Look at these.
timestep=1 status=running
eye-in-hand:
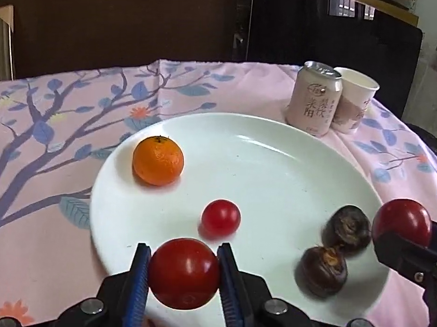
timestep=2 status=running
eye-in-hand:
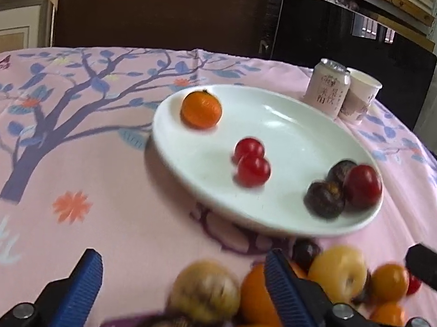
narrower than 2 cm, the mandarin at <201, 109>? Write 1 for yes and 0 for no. 0
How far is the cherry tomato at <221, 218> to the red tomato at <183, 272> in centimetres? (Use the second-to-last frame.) 11.4 cm
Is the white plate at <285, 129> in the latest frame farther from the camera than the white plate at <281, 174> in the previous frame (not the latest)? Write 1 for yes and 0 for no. 1
